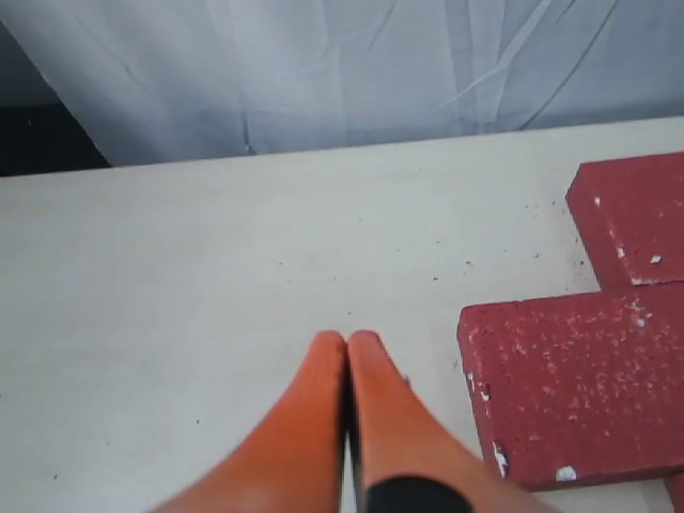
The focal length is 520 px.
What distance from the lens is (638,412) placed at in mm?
348

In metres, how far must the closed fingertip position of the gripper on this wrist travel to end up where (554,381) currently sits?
0.29

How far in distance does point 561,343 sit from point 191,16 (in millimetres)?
392

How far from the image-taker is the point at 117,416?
1.354ft

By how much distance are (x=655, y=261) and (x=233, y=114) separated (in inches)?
15.89

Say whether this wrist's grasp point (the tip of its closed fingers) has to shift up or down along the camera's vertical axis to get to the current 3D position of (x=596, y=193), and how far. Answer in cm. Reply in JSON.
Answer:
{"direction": "up", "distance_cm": 6.4}

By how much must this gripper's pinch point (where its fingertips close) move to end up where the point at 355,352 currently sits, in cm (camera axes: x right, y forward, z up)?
(0.1, -1.6, 0.8)

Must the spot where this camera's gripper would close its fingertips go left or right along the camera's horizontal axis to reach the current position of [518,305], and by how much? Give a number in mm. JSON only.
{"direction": "right", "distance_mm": 131}

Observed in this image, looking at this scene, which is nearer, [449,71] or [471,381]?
[471,381]

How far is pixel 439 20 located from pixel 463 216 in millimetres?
175

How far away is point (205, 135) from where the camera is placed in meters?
0.57

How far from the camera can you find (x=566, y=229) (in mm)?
486

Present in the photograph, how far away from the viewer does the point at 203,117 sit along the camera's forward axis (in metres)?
0.55

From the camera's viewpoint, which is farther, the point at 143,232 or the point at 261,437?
the point at 143,232

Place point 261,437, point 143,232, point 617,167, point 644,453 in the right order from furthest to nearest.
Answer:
point 143,232 → point 617,167 → point 644,453 → point 261,437

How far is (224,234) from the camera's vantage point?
0.50m

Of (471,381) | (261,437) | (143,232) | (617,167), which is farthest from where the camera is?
(143,232)

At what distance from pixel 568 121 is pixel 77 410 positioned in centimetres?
54.5

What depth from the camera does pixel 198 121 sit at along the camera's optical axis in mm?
553

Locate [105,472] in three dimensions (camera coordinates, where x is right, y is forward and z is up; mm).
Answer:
(-173, 390, -176)

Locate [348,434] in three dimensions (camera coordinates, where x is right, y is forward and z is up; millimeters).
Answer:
(2, 103, -39)

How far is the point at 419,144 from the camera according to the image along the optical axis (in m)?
0.55

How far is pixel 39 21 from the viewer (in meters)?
0.46

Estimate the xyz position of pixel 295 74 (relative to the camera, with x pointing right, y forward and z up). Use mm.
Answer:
(-43, 499, 150)

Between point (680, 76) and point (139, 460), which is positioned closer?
point (139, 460)

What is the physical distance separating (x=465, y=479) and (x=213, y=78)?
494mm

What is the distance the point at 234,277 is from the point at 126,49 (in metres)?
0.23
